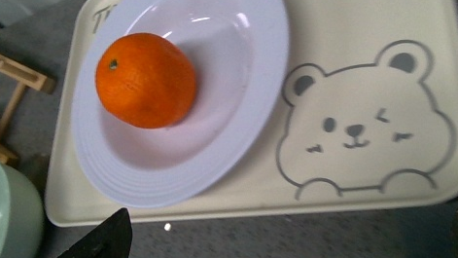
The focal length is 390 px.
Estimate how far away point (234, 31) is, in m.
0.335
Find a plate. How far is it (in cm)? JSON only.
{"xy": [250, 39], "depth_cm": 30.3}
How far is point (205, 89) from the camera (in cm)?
33.7
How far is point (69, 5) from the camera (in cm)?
51.1
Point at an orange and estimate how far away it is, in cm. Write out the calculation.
Location: (146, 80)
Edges: (95, 80), (196, 80)
Apparent size = 196 - 95 = 101 px
Real size ≈ 7.8 cm
Distance from the camera = focal length * real size / apparent size = 390 * 7.8 / 101 = 30.1 cm
